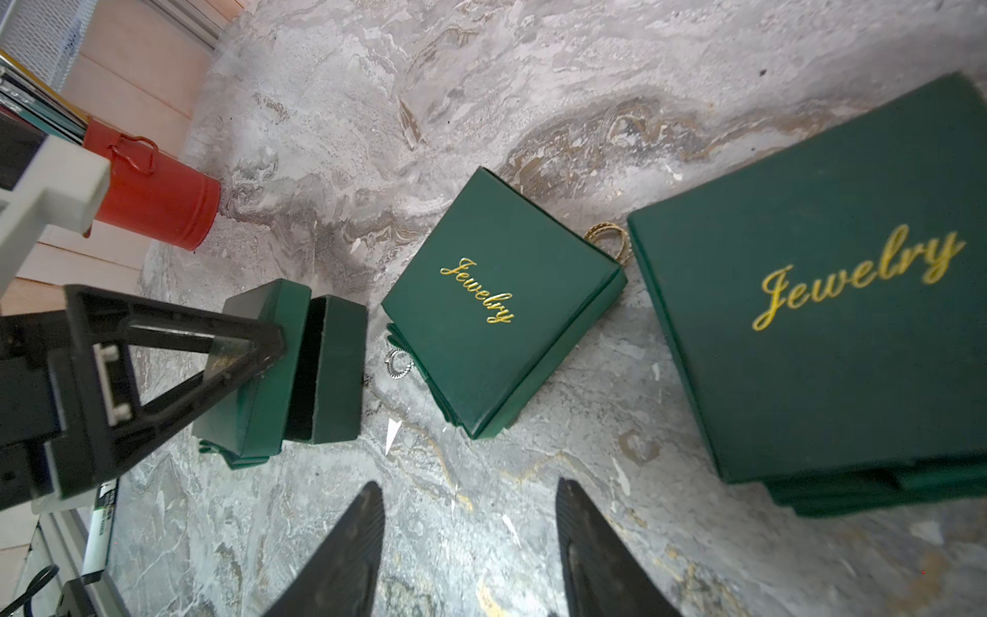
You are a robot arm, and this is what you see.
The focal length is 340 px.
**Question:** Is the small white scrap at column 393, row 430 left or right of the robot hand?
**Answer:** left

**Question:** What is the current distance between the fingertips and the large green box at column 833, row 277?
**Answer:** roughly 11.4 centimeters

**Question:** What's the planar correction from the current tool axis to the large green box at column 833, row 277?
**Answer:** right: 9.9 centimeters, up: 5.2 centimeters

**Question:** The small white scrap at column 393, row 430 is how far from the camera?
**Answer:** roughly 20.5 centimeters

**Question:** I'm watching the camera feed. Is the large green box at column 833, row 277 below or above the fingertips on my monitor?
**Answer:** above

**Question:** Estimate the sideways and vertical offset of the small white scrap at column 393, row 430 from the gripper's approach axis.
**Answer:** left: 4.9 centimeters, down: 6.6 centimeters

